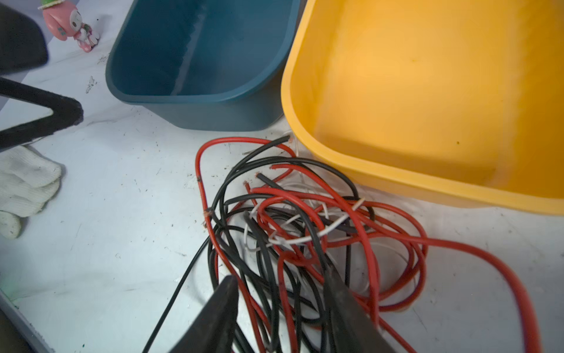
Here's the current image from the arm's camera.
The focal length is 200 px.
### How much greater is the camera distance to the surface at 100,323 than to the surface at 381,308? Report lengths in cm.
4.6 cm

### How far back from the lens is the pink figurine at 72,24? Report lengths in cm.
27.5 cm

### Which one is closer up, the surface at 433,209 or the surface at 404,96?
The surface at 433,209

### Based on this photo, what's the distance between the surface at 381,308 and the pink figurine at 72,24? Report lengths in cm.
47.0 cm

### Can you tell me which is farther away, the surface at 296,19 or the surface at 107,32?
The surface at 107,32

